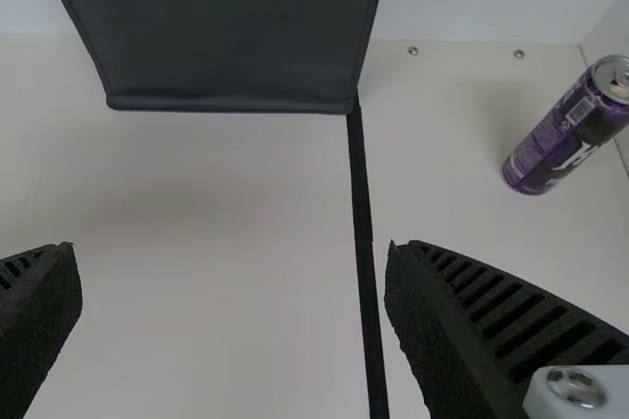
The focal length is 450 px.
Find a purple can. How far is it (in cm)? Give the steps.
Position in the image: (589, 115)
Edge pixels: (555, 107), (596, 148)
Size in pixels = √((596 - 555)² + (148 - 107)²) = 58 px
Real size ≈ 5.3 cm
Distance from the camera = focal length × real size / size in pixels = 450 × 5.3 / 58 = 41.1 cm
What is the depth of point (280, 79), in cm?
49.5
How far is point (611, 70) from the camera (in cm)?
37.2
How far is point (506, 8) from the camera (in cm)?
55.2
